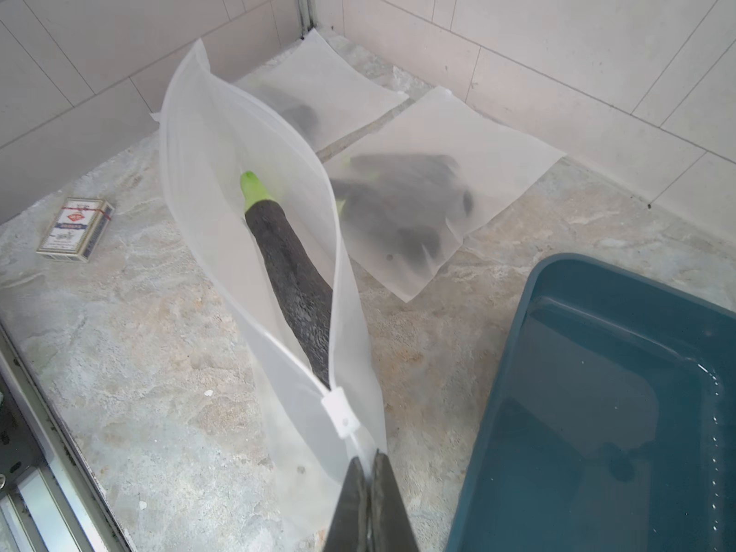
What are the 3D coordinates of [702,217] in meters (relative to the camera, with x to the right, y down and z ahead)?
(0.455, -0.074, 0.428)

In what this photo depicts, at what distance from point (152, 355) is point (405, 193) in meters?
0.39

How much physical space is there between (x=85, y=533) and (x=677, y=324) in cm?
63.0

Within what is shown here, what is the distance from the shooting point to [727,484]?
0.929 ft

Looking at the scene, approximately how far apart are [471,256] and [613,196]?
0.24 meters

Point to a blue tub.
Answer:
[526,333]

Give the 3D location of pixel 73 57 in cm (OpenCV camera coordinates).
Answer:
(-45.0, -31.1, 48.9)

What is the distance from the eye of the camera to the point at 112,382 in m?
0.35

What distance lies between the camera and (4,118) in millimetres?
468

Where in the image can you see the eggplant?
[292,267]

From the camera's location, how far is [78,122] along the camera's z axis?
1.740 ft

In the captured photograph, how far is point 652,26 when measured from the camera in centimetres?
36.6

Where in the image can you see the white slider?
[337,412]

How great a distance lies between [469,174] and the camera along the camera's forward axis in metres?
0.48

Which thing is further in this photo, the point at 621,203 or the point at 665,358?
the point at 621,203

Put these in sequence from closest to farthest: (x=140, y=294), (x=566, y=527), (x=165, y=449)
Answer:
(x=566, y=527) < (x=165, y=449) < (x=140, y=294)

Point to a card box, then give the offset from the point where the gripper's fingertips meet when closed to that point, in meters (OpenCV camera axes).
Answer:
[75,229], offset (-0.409, -0.115, 0.341)

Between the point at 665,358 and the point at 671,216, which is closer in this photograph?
the point at 665,358

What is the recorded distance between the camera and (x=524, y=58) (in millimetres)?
470

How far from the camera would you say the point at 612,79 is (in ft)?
1.36

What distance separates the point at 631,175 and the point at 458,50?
321 mm
